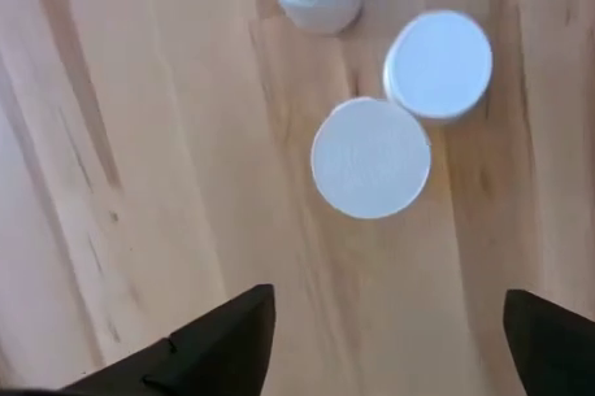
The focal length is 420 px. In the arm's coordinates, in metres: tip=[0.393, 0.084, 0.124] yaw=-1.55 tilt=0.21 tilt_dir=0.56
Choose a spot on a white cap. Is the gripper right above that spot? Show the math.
White cap: at (372, 149)
Where the gripper would land: (403, 234)
Offset right in the picture ≈ -0.011 m
Offset up in the picture ≈ 0.043 m
Picture right, in the arm's axes = (cos(yaw), sin(yaw)) = (cos(-1.55), sin(-1.55)) = (0.021, -1.000)
Picture up, in the arm's axes = (-sin(yaw), cos(yaw)) = (1.000, 0.021)
Move = offset right · picture right + offset up · picture up = -0.011 · (0.021, -1.000) + 0.043 · (1.000, 0.021) = (0.043, 0.012) m
New position = tip + move = (0.393, 0.084) + (0.043, 0.012) = (0.436, 0.096) m
Distance to move = √(0.043² + 0.012²) = 0.045 m
Lined up (within 0.02 m)? 0.045 ≥ 0.02, so no
